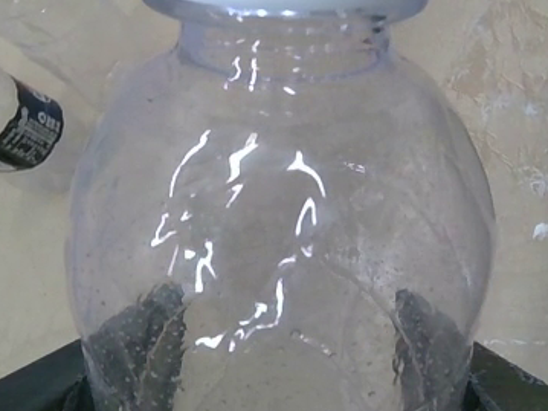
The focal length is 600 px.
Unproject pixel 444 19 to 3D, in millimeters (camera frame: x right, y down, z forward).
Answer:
(114, -124, 389)

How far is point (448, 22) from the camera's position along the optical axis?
0.388m

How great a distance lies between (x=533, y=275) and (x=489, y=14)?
0.175 metres

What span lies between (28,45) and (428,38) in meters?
0.248

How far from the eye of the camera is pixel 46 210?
0.442m

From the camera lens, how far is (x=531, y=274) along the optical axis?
12.62 inches

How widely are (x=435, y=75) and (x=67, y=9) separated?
8.91 inches

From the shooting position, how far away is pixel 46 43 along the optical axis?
35.7 cm

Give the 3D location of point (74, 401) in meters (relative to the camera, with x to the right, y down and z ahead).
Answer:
(-0.028, 0.027, 0.085)

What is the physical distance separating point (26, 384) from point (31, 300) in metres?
0.357

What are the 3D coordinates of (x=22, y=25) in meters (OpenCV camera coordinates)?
(-0.139, -0.100, 0.342)

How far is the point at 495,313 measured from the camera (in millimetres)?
320

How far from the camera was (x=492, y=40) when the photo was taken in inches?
14.70

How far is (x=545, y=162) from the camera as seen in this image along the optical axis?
1.107 feet

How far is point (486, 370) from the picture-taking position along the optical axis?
92 mm

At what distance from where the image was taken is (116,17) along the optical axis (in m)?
0.397
